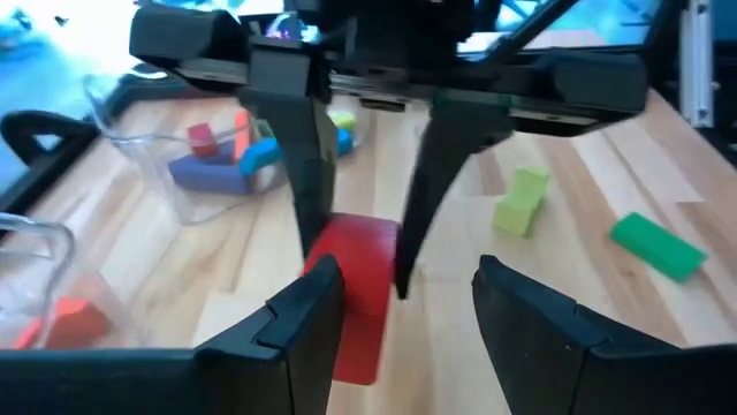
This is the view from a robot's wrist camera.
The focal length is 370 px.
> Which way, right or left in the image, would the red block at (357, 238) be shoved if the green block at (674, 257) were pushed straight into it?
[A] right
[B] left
[B]
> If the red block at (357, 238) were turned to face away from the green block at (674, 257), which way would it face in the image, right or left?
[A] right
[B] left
[B]
